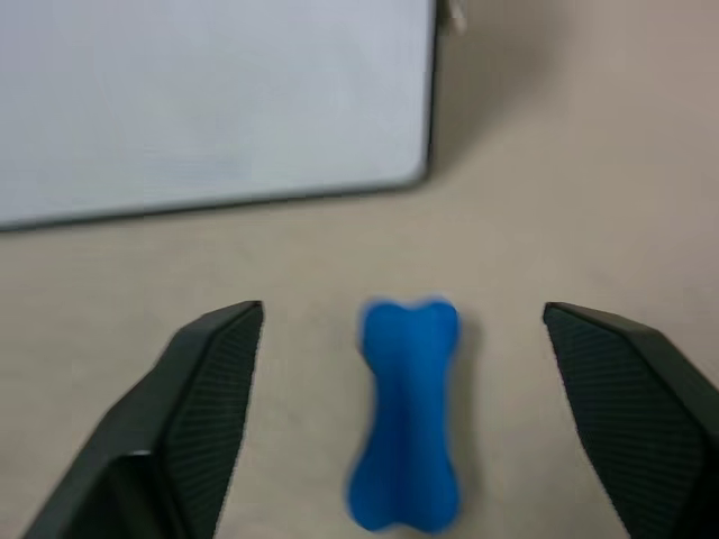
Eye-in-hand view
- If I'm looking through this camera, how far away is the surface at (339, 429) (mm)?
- approximately 150 mm
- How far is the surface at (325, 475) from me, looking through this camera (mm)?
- approximately 140 mm
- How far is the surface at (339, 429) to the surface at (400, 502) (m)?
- approximately 0.030 m
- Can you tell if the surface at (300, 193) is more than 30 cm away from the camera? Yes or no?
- no
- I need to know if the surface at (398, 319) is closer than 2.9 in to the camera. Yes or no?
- no
